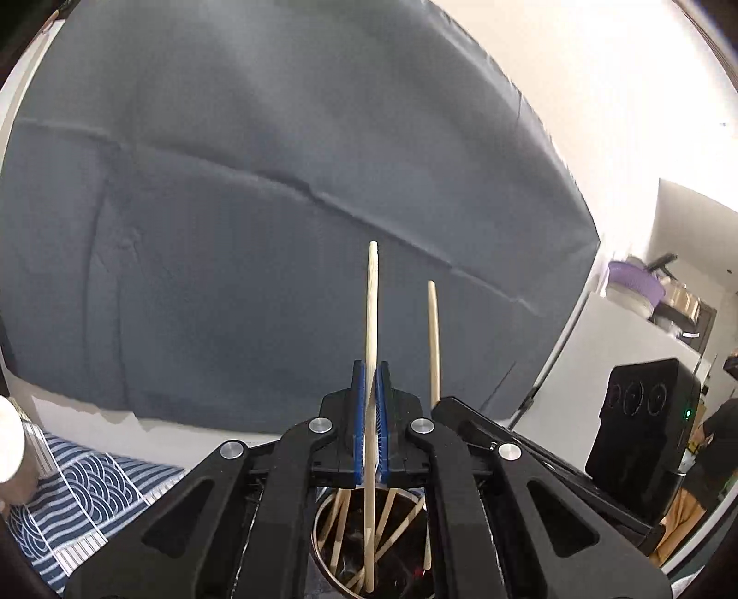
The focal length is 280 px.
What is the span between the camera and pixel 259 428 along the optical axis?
0.335 m

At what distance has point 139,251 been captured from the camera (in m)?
0.191

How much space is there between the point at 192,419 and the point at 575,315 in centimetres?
98.3

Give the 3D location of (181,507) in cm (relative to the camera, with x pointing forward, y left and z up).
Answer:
(4.7, 4.9, -5.4)

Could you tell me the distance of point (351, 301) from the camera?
0.316 m

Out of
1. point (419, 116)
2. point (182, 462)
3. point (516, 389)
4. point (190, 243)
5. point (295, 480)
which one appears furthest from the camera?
point (516, 389)

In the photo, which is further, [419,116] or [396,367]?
[396,367]

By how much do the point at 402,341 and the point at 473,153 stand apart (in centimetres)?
26.8

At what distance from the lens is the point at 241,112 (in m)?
0.185

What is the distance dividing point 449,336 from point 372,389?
0.329m

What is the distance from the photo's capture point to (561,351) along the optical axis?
0.751m

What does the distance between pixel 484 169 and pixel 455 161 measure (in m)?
0.054

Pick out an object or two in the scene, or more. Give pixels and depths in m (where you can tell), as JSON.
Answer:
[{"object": "pale wooden chopstick", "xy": [372, 314]}, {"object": "metal cup", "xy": [323, 560]}, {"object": "blue-and-white patterned cloth", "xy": [88, 498]}, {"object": "blue-grey cloth backdrop", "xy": [231, 208], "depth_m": 0.218}]

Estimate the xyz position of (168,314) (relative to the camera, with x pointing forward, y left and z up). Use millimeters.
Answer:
(226, 194, -13)

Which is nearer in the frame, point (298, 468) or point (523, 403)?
point (298, 468)

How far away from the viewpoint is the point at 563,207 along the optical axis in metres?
0.452

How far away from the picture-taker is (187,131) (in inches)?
6.71

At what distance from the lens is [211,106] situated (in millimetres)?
170
